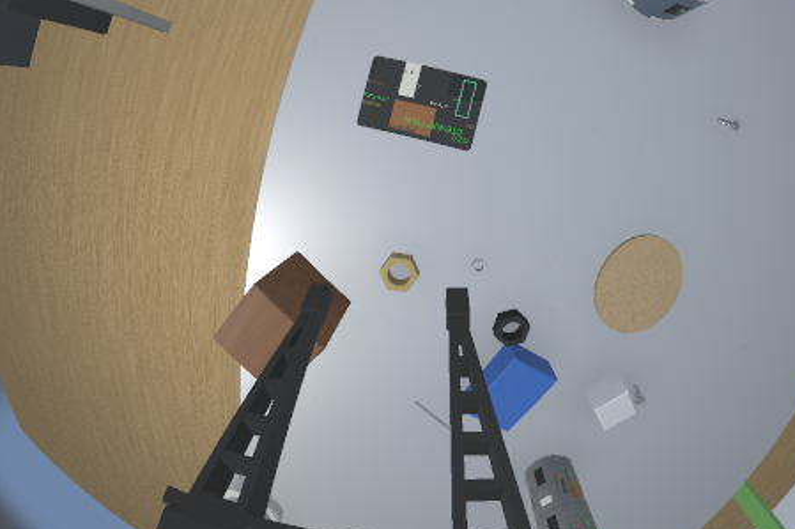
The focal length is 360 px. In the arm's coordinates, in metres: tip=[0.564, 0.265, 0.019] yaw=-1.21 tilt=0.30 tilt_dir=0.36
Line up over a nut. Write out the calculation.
Nut: pixel (392, 278)
Going straight down, the gripper lands at: (409, 234)
Error right in the picture ≈ -0.013 m
Error up in the picture ≈ -0.035 m
Picture right, in the arm's axes = (cos(yaw), sin(yaw)) = (cos(-1.21), sin(-1.21)) = (0.353, -0.936)
Picture up, in the arm's axes = (-sin(yaw), cos(yaw)) = (0.936, 0.353)
Move = error right · picture right + error up · picture up = -0.013 · (0.353, -0.936) + (-0.035) · (0.936, 0.353) = (-0.037, 0.000) m
Goal = tip + move = (0.564, 0.265) + (-0.037, 0.000) = (0.527, 0.265) m
Length of the move = √((-0.037)² + 0.000²) = 0.037 m
Lined up to begin with (within 0.02 m)? 0.037 ≥ 0.02, so no
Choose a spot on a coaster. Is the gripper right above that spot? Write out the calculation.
Coaster: pixel (638, 283)
Going straight down, the gripper lands at: (409, 234)
Error right in the picture ≈ 0.192 m
Error up in the picture ≈ -0.044 m
Picture right, in the arm's axes = (cos(yaw), sin(yaw)) = (cos(-1.21), sin(-1.21)) = (0.353, -0.936)
Picture up, in the arm's axes = (-sin(yaw), cos(yaw)) = (0.936, 0.353)
Move = error right · picture right + error up · picture up = 0.192 · (0.353, -0.936) + (-0.044) · (0.936, 0.353) = (0.027, -0.195) m
Goal = tip + move = (0.564, 0.265) + (0.027, -0.195) = (0.591, 0.070) m
Length of the move = √(0.027² + (-0.195)²) = 0.197 m
Lined up (within 0.02 m)? 0.197 ≥ 0.02, so no
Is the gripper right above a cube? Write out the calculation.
Cube: pixel (609, 400)
Going straight down, the gripper lands at: (409, 234)
Error right in the picture ≈ 0.171 m
Error up in the picture ≈ -0.144 m
Picture right, in the arm's axes = (cos(yaw), sin(yaw)) = (cos(-1.21), sin(-1.21)) = (0.353, -0.936)
Picture up, in the arm's axes = (-sin(yaw), cos(yaw)) = (0.936, 0.353)
Move = error right · picture right + error up · picture up = 0.171 · (0.353, -0.936) + (-0.144) · (0.936, 0.353) = (-0.074, -0.211) m
Goal = tip + move = (0.564, 0.265) + (-0.074, -0.211) = (0.490, 0.054) m
Length of the move = √((-0.074)² + (-0.211)²) = 0.224 m
Lined up (within 0.02 m)? 0.224 ≥ 0.02, so no
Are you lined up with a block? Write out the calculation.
Block: pixel (277, 314)
Going straight down, the gripper lands at: (409, 234)
Error right in the picture ≈ -0.077 m
Error up in the picture ≈ -0.035 m
Picture right, in the arm's axes = (cos(yaw), sin(yaw)) = (cos(-1.21), sin(-1.21)) = (0.353, -0.936)
Picture up, in the arm's axes = (-sin(yaw), cos(yaw)) = (0.936, 0.353)
Move = error right · picture right + error up · picture up = -0.077 · (0.353, -0.936) + (-0.035) · (0.936, 0.353) = (-0.060, 0.060) m
Goal = tip + move = (0.564, 0.265) + (-0.060, 0.060) = (0.504, 0.325) m
Length of the move = √((-0.060)² + 0.060²) = 0.085 m
Lined up (within 0.02 m)? 0.085 ≥ 0.02, so no
